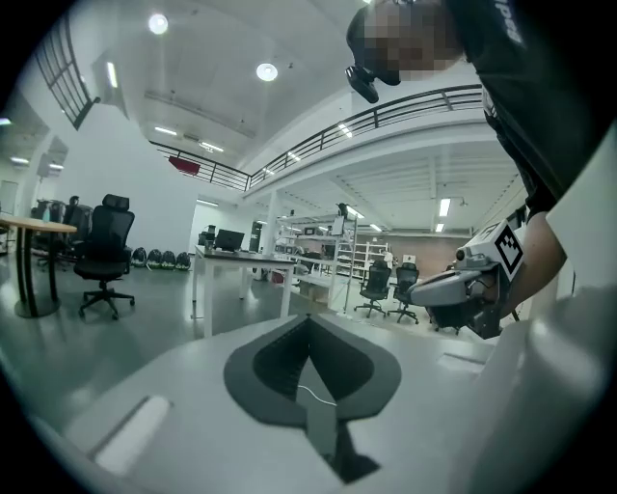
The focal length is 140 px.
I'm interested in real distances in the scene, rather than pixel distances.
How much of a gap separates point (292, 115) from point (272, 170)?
1.95 metres

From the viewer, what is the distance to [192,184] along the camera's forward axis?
3.07 meters

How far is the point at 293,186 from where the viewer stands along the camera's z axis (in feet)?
11.25

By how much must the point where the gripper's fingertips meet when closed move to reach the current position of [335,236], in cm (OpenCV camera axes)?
(45.2, -15.6, 219.4)

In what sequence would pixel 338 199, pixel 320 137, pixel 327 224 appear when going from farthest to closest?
1. pixel 338 199
2. pixel 320 137
3. pixel 327 224

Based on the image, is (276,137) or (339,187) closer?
(339,187)

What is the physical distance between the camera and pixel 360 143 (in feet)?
6.29

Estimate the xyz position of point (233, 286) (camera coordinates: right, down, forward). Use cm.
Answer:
(-151.1, 88.2, 273.0)

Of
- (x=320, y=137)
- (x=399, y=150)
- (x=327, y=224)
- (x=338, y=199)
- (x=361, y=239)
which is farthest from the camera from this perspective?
(x=361, y=239)

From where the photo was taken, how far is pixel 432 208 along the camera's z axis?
3.15 m

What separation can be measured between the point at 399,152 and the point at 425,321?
3.03 meters

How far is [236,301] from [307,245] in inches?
70.67

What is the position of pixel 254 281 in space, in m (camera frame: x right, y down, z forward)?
(-1.300, 0.929, 3.354)

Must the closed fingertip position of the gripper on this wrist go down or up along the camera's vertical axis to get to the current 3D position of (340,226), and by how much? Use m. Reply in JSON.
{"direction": "up", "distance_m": 0.319}

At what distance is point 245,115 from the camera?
147.80 inches

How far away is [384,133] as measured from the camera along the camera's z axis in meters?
1.62

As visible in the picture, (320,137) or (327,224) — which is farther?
(320,137)

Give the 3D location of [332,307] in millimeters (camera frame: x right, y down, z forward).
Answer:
(431, 1120, 2387)

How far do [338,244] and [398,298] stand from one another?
1773mm

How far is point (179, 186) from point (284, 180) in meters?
2.71

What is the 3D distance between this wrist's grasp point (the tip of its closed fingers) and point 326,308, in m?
2.40

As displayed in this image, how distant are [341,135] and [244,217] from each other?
16.290 ft

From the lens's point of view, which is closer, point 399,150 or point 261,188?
point 399,150

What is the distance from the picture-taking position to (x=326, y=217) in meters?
2.62

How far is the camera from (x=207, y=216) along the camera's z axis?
16.764ft

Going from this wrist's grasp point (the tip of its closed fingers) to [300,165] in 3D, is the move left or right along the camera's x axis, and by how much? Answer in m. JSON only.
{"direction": "left", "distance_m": 0.164}

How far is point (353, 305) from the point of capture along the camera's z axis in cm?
302.3
